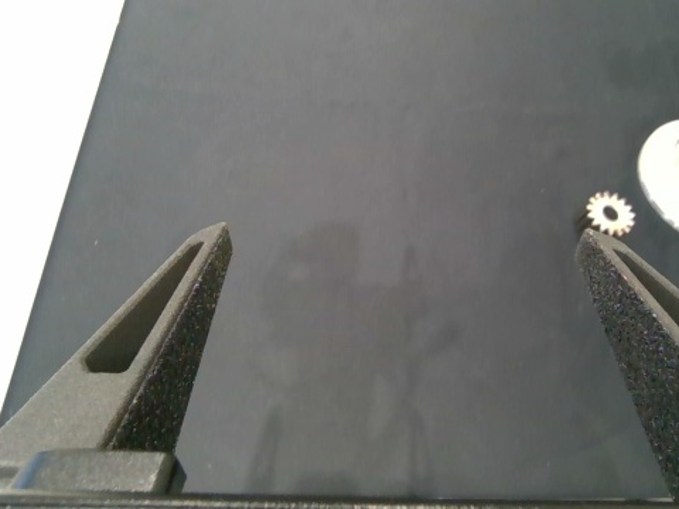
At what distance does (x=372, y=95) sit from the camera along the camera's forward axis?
0.464m

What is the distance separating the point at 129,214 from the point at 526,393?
14.25 inches

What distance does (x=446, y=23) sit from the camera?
19.97 inches

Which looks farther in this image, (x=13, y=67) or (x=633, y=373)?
(x=13, y=67)

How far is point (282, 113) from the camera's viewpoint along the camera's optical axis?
17.78 inches

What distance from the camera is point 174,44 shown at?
0.482 meters

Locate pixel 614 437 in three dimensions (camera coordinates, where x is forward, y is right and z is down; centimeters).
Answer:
(34.0, 21.3, 14.2)

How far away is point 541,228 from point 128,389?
1.316ft

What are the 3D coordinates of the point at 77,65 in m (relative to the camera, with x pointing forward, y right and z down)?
(0.468, -0.260, -0.188)

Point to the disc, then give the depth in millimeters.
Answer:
(672, 198), 418 millimeters

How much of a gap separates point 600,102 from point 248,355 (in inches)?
17.14

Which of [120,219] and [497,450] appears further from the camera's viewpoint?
[120,219]

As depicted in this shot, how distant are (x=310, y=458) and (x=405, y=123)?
12.36 inches

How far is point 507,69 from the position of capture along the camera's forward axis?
19.01 inches

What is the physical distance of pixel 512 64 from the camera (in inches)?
19.16

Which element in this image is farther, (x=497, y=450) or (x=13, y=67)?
(x=13, y=67)

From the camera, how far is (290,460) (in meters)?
0.332

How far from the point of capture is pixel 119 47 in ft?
1.570
